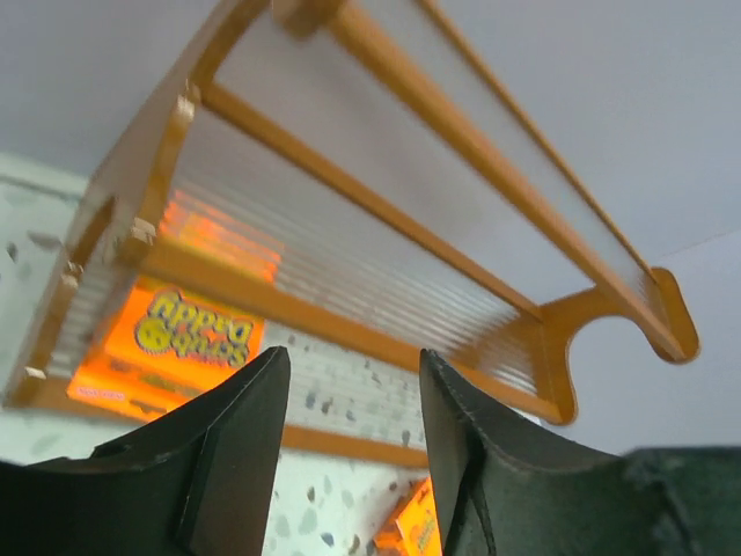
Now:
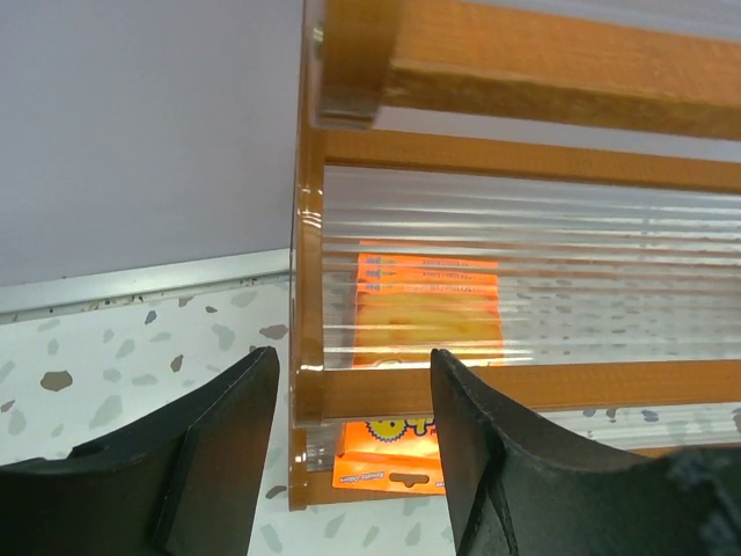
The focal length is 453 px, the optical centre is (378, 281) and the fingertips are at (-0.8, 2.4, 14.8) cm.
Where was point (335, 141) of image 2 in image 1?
[214, 89]
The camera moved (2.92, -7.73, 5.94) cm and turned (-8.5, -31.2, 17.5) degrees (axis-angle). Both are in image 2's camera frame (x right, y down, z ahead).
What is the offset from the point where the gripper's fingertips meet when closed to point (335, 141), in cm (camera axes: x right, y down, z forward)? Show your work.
Match in image 1: (214, 89)
Lens distortion: small
Corrected for the turn = (214, 89) rotated by (8.5, 31.2, -17.5) degrees = (403, 44)
Shift in y = 44 − 141 = -97 px
Pixels from centre = 44 − 281 = -237 px
Depth = (focal length × move down − pixels from centre × move ahead) ÷ shift = (453 × (-7.73) − (-237) × 5.94) ÷ (-97) = (-3501.69 − (-1407.78)) ÷ (-97) = -2093.91 ÷ (-97) = 21.6 cm
Right of the camera = (x − centre x) × depth ÷ focal length = (335 − 378) × 21.6 ÷ 453 = -2.1 cm
Down from the camera = (y − centre y) × depth ÷ focal length = (141 − 281) × 21.6 ÷ 453 = -6.7 cm
From the fingertips = (right, down, depth) − fingertips = (-2.1, -6.7, 21.6) − (-0.8, 2.4, 14.8) = (-1.3, -9.1, 6.8) cm
Between the fingers? no
